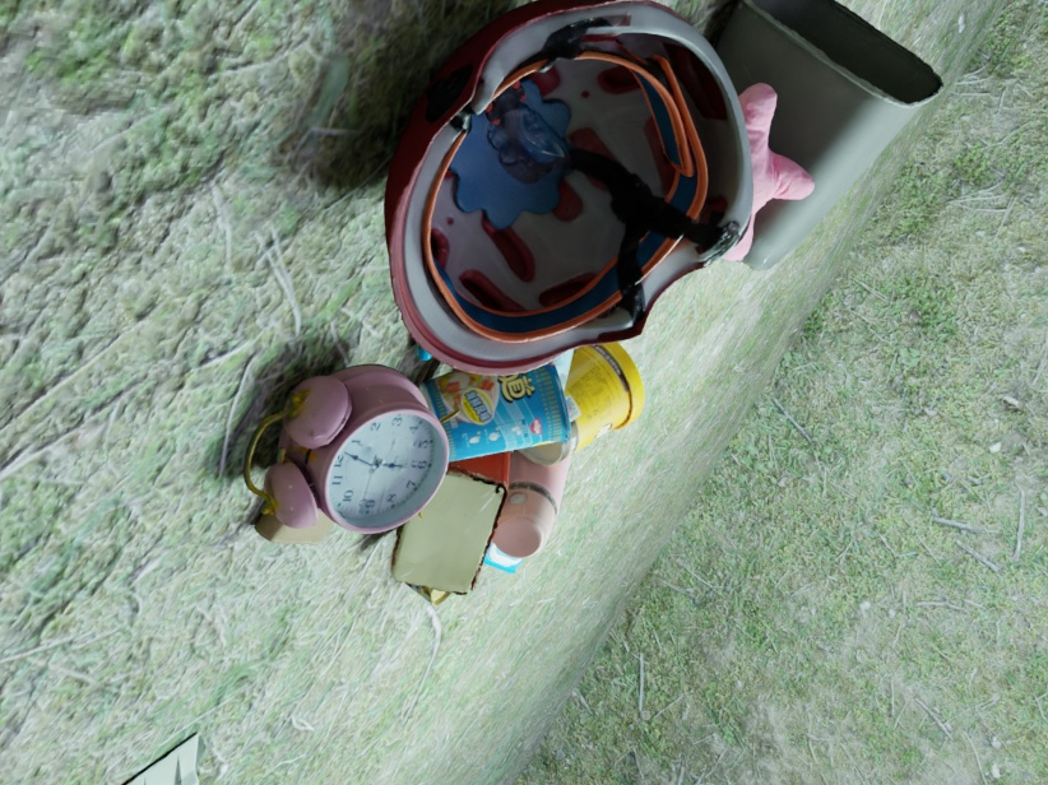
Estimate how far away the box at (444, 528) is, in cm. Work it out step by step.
Edge pixels: (482, 456), (433, 604)
Actual span ≈ 14.5 cm
Apparent span = √((482 - 433)² + (604 - 456)²) = 156 px
Focal length ≈ 1170 px
Depth = focal length × actual span / apparent span = 1170 × 14.5 / 156 = 108.8 cm
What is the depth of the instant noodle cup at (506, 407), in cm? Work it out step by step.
Edge pixels: (430, 406), (564, 383)
Actual span ≈ 11.4 cm
Apparent span = √((564 - 430)² + (406 - 383)²) = 136 px
Depth = focal length × actual span / apparent span = 1170 × 11.4 / 136 = 98.1 cm
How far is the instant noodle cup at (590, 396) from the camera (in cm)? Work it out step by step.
Edge pixels: (617, 342), (552, 465)
Actual span ≈ 14.4 cm
Apparent span = √((617 - 552)² + (465 - 342)²) = 139 px
Depth = focal length × actual span / apparent span = 1170 × 14.4 / 139 = 121.2 cm
